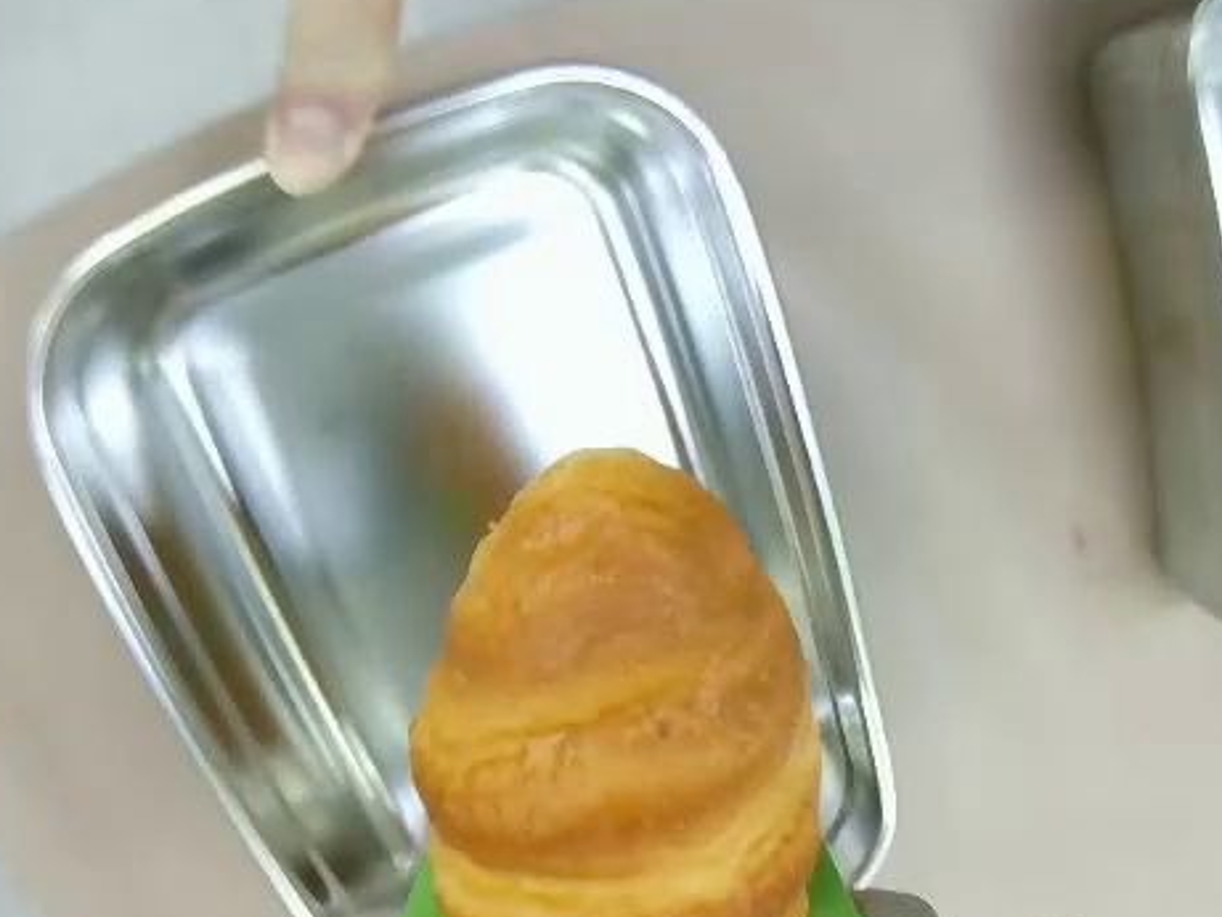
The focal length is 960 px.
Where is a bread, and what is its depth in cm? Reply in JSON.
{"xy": [616, 788], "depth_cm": 9.7}
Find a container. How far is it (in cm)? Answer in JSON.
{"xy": [216, 337], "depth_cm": 19.4}
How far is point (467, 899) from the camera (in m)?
0.10
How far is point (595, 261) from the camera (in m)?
0.20
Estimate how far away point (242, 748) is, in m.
0.21
